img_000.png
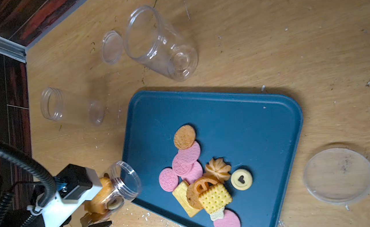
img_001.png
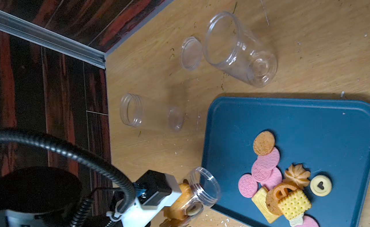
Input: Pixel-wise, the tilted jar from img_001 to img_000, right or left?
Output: Left
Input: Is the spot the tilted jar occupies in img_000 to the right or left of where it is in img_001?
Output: Left
